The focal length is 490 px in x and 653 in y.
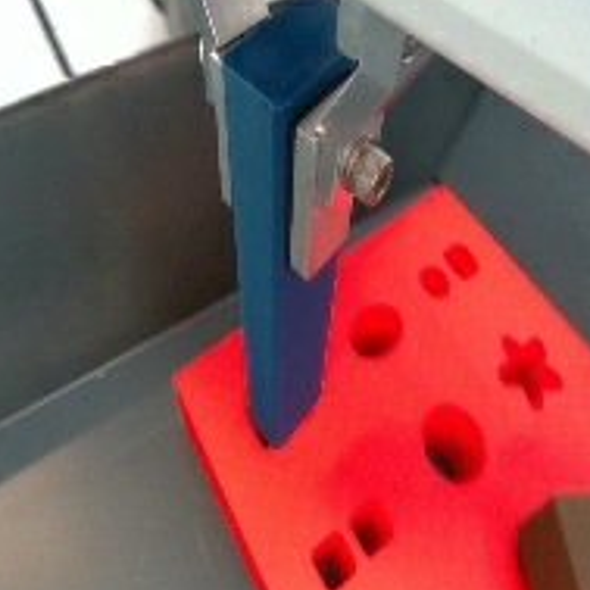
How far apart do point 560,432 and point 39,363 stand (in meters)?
0.331

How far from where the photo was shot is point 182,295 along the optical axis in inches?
14.11

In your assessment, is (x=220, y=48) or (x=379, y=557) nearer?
(x=220, y=48)

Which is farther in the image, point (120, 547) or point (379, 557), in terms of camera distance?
point (120, 547)

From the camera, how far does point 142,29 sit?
364 millimetres

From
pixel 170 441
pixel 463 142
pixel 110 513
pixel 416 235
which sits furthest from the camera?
pixel 463 142

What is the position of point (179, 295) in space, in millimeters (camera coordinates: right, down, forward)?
(-86, 0, 357)

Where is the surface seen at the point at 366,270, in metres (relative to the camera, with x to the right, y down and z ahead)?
(0.049, -0.013, 0.338)

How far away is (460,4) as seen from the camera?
72mm

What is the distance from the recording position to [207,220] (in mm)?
344

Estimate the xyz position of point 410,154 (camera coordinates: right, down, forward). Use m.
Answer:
(0.097, -0.089, 0.419)

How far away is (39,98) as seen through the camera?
10.20 inches

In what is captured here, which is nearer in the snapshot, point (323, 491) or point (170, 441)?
point (323, 491)

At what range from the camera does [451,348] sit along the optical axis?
0.314 metres

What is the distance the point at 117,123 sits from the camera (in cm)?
28.3

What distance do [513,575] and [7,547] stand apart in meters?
0.293

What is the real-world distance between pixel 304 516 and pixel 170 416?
120 millimetres

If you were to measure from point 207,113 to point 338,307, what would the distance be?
0.415 feet

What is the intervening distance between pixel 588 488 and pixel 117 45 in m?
0.378

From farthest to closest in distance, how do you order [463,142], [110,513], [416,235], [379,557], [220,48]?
1. [463,142]
2. [416,235]
3. [110,513]
4. [379,557]
5. [220,48]

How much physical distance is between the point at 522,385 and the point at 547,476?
59 millimetres

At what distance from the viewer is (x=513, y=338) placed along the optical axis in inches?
12.58

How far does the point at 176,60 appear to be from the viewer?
0.287 metres
